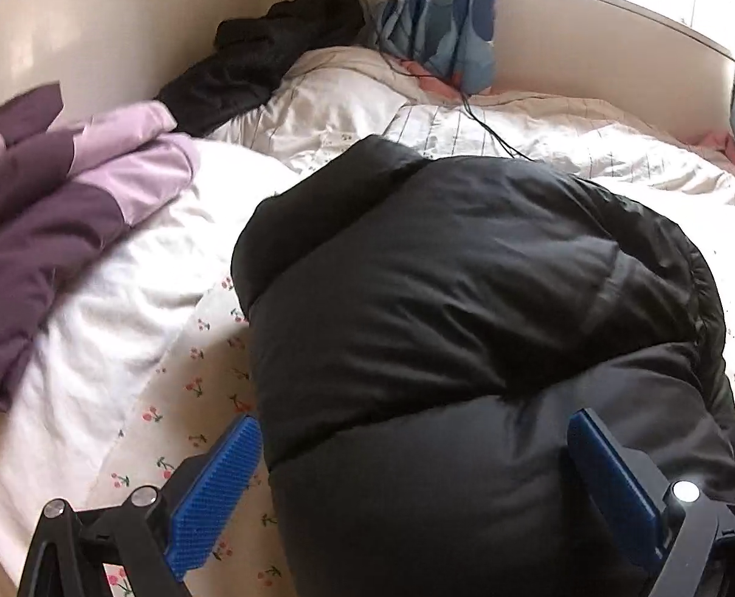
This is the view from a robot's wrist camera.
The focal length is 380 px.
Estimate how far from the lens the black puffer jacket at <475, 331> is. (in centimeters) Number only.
12.9
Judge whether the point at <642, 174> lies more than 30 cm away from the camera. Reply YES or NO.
YES
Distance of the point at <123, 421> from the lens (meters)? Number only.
0.188
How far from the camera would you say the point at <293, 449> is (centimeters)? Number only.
12.5
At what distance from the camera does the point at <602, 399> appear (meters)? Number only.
0.113
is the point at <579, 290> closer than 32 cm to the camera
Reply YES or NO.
YES
